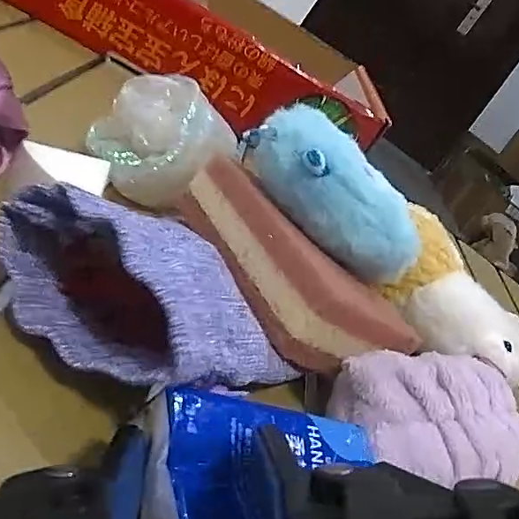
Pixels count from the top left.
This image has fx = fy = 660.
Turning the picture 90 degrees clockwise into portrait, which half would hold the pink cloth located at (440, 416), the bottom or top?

bottom

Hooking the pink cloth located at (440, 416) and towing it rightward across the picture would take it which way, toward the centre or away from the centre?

away from the centre

